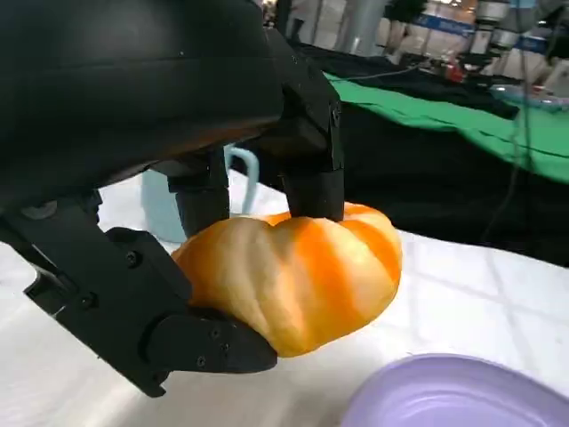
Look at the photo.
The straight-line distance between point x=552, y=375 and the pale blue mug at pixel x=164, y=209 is 32.8 centimeters.
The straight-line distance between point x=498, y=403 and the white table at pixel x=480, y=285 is 16.2 centimeters.
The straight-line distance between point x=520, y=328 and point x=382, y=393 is 18.5 centimeters.
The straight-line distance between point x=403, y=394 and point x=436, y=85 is 85.8 centimeters.
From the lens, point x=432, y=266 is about 36.7 centimeters away.
